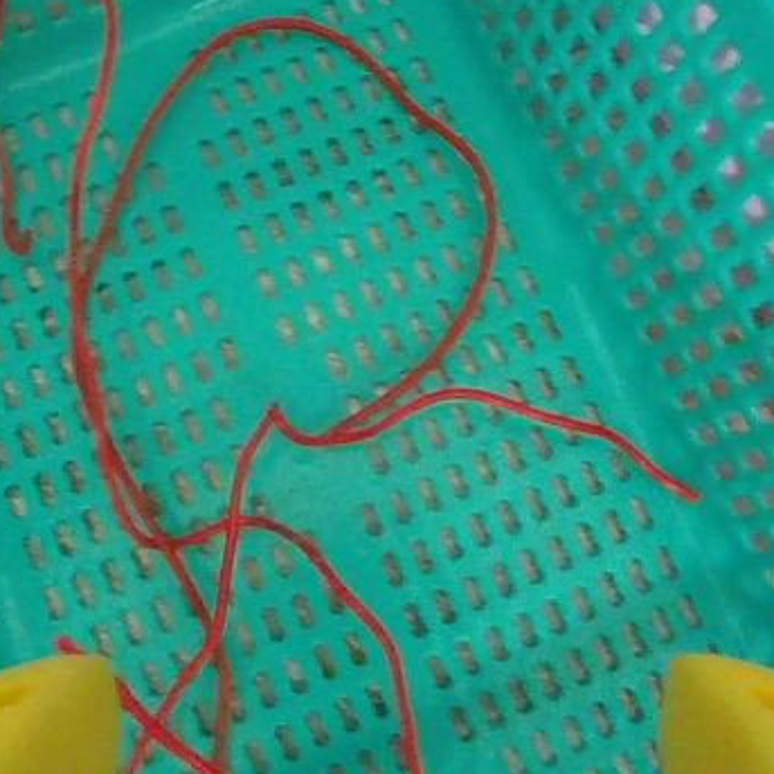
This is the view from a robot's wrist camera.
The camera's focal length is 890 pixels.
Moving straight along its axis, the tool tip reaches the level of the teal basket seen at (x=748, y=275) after 0.132 metres.
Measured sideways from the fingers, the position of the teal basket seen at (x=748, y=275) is 0.086 metres to the right.
